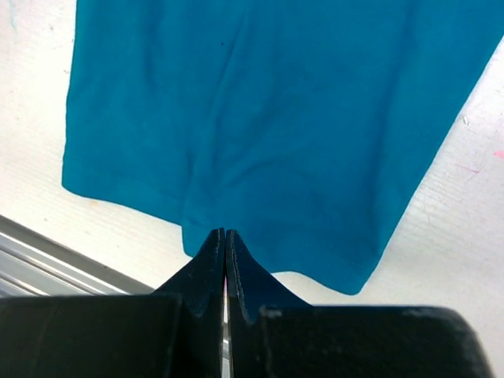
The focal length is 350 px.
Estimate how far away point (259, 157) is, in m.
0.182
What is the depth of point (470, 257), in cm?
18.6
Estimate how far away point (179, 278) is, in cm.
9.2
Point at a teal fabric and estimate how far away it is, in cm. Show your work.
Position in the image: (277, 110)
Edges: (66, 136), (444, 136)
Apparent size = 444 − 66 = 378 px
Physical size ≈ 20.0 cm
Depth = focal length × physical size / apparent size = 350 × 20.0 / 378 = 18.5 cm
